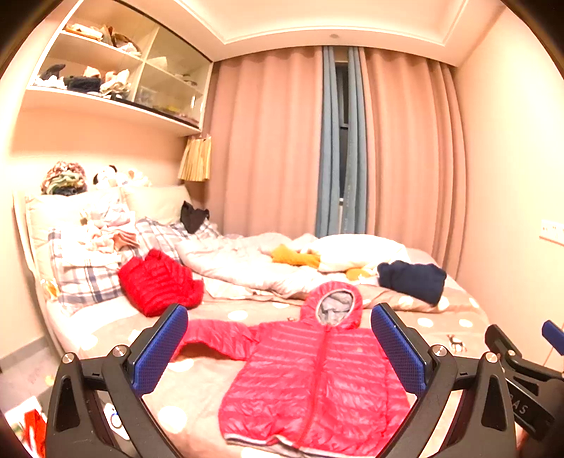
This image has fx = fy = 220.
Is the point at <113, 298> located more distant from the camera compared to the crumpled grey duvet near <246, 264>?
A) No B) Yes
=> A
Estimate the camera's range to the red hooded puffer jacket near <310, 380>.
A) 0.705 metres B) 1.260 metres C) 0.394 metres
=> C
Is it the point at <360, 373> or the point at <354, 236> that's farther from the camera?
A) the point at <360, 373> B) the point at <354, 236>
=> B
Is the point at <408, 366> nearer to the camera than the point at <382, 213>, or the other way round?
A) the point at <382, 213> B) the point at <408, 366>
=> B
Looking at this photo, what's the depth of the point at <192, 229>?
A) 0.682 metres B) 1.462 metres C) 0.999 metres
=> B
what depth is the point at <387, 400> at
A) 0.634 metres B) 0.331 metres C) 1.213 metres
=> B
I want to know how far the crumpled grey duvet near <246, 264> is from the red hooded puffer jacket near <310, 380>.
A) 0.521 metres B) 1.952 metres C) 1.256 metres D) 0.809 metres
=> D
